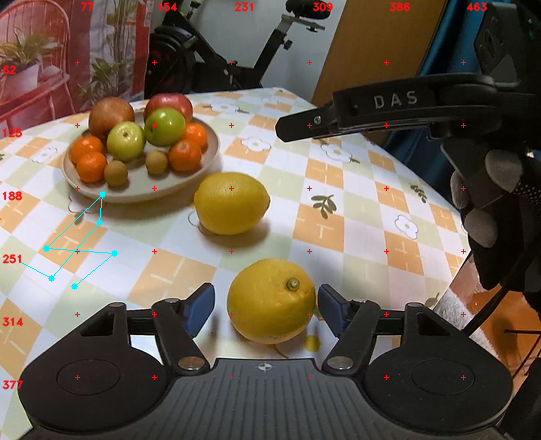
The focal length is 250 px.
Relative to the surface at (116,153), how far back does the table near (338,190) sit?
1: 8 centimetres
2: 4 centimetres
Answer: 1
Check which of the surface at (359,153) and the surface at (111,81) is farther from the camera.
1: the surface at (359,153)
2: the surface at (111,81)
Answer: 2
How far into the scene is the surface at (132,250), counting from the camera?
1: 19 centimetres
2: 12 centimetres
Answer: 1
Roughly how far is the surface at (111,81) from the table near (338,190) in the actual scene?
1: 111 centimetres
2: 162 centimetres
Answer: 1
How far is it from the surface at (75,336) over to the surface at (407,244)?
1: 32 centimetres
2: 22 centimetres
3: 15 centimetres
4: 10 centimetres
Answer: 1
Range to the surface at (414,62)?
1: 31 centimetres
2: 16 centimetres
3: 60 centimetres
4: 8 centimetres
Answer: 3
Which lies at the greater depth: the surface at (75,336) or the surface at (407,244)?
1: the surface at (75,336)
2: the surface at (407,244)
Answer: 2
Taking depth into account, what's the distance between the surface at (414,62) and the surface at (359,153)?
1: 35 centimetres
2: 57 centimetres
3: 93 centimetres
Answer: 2
